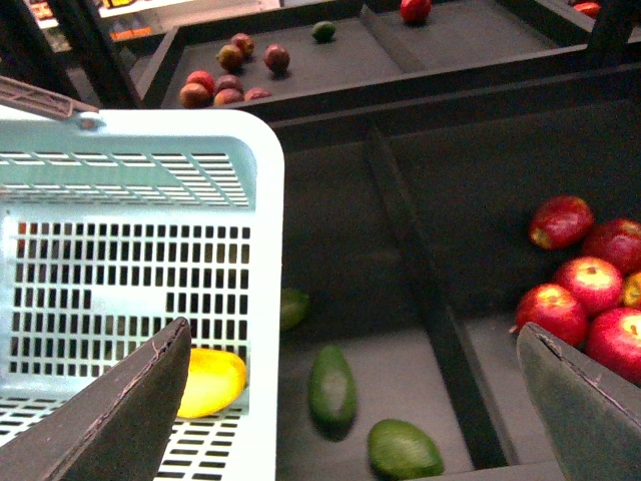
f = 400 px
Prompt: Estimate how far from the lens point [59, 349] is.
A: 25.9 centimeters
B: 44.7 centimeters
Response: B: 44.7 centimeters

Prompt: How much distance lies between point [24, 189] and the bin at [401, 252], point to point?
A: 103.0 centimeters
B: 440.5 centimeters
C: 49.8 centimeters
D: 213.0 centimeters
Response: C: 49.8 centimeters

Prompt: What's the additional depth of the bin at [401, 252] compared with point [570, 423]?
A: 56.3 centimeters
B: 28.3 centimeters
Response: A: 56.3 centimeters

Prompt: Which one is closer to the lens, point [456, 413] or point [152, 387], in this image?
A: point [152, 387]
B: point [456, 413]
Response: A: point [152, 387]

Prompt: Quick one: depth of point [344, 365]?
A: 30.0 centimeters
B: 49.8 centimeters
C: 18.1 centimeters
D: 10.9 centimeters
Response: B: 49.8 centimeters

